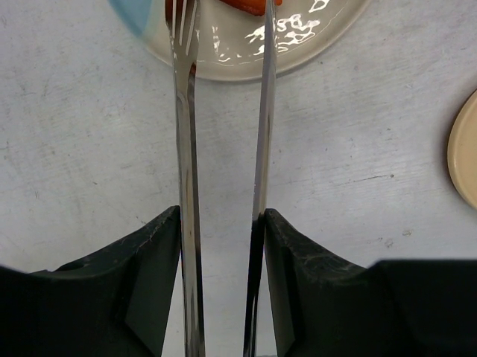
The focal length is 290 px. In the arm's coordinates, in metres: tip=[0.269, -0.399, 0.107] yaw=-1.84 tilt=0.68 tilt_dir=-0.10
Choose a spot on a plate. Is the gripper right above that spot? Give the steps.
Plate: at (310, 25)
Where the gripper would land: (242, 177)
Offset right in the picture ≈ 0.047 m
Offset up in the picture ≈ 0.109 m
Picture right, in the arm's axes = (cos(yaw), sin(yaw)) = (cos(-1.84), sin(-1.84)) = (-0.266, -0.964)
Picture up, in the arm's axes = (-sin(yaw), cos(yaw)) = (0.964, -0.266)
Move = offset right × picture right + offset up × picture up = 0.047 × (-0.266, -0.964) + 0.109 × (0.964, -0.266) = (0.093, -0.074) m
New position = tip + move = (0.269, -0.399) + (0.093, -0.074) = (0.362, -0.473) m
Distance to move = √(0.093² + (-0.074)²) = 0.119 m
Lined up (within 0.02 m)? 0.119 ≥ 0.02, so no
